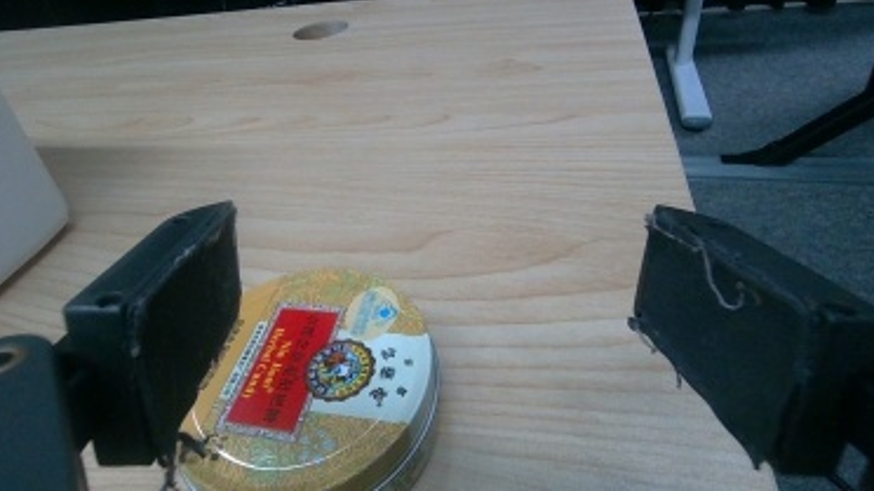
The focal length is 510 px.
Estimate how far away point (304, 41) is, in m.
0.425
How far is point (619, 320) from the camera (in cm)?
15.7
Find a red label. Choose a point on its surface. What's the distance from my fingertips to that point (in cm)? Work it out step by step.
Where the fingertips would meet: at (427, 238), depth: about 11.2 cm
Red label: at (271, 400), depth: about 12.6 cm
Ahead = object depth - fingertip depth = 12.6 - 11.2 = 1.4 cm
Right of the fingertips: about -3.7 cm
Down from the fingertips: about 4.1 cm
Total distance = sqrt(ahead^2 + right^2 + down^2) = sqrt(1.4^2 + (-3.7)^2 + 4.1^2) = 5.7 cm
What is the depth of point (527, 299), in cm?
17.0
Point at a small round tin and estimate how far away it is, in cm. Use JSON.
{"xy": [313, 414], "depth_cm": 12.1}
